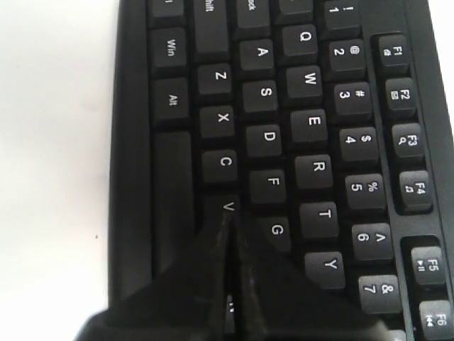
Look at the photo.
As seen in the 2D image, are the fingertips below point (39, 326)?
no
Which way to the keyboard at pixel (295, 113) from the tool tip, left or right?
right
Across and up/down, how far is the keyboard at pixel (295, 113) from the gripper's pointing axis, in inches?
1.1 inches to the right / 1.5 inches up
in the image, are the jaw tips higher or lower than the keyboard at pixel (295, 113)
lower
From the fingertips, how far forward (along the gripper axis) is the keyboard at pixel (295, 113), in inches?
~1.6 inches
